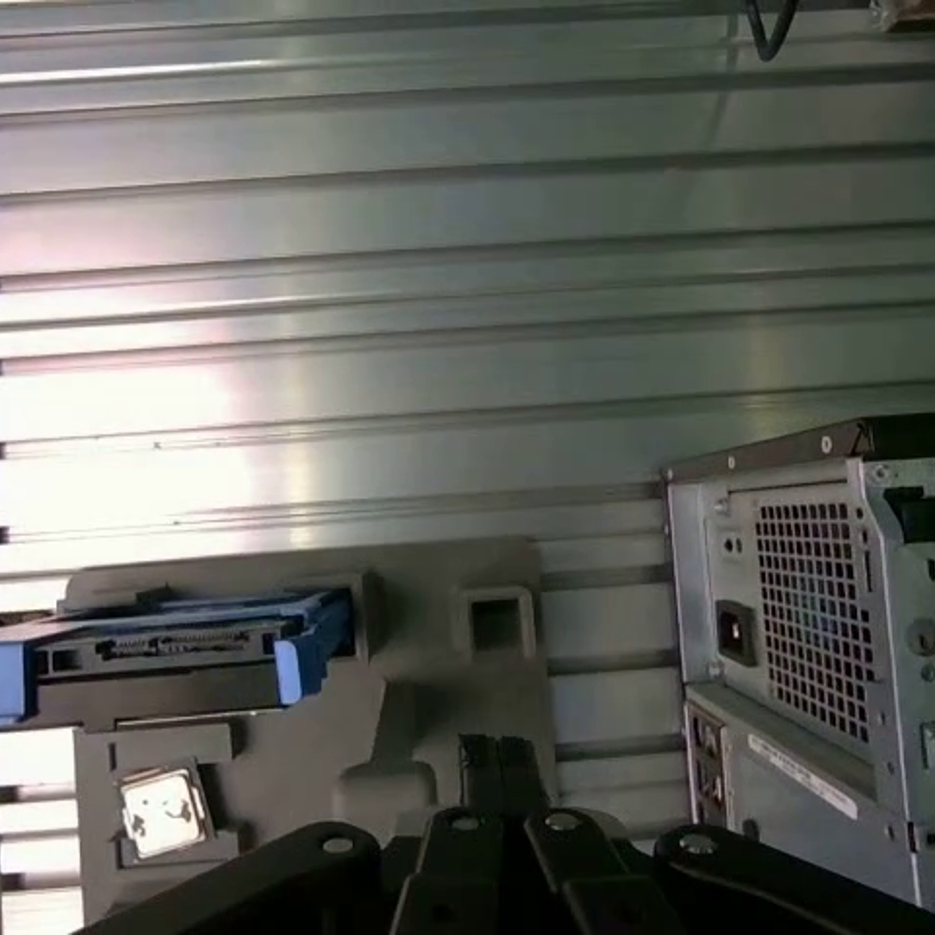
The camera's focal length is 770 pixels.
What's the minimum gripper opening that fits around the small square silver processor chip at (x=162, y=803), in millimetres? 34
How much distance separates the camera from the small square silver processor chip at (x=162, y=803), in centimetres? 33
